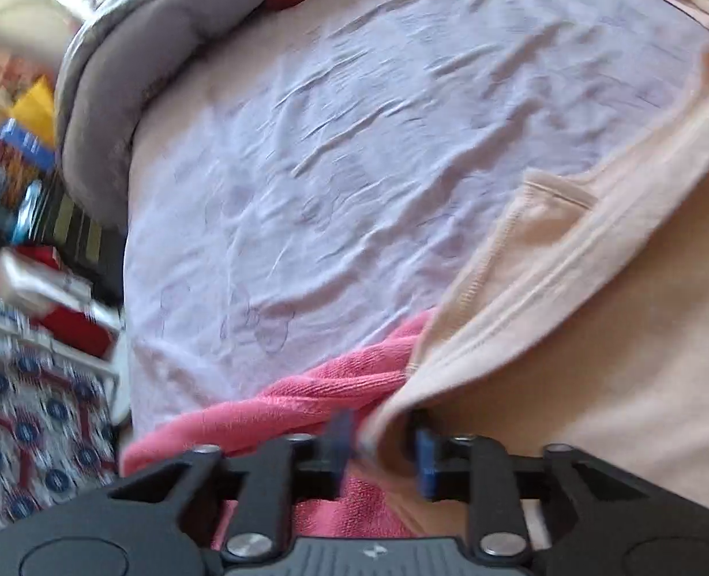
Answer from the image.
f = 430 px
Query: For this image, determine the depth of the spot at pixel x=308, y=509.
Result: about 0.163 meters
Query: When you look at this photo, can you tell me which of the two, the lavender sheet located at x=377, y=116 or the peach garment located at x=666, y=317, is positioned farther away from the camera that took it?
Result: the lavender sheet
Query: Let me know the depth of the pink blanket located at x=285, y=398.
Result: about 0.186 meters
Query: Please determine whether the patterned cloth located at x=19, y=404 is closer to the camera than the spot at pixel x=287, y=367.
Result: nope
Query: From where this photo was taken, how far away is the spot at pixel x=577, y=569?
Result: about 0.047 meters
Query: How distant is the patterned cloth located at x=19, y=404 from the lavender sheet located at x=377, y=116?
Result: about 1.099 meters
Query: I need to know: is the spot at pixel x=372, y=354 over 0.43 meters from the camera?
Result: nope
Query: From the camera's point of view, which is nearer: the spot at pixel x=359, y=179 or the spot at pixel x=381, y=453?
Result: the spot at pixel x=381, y=453
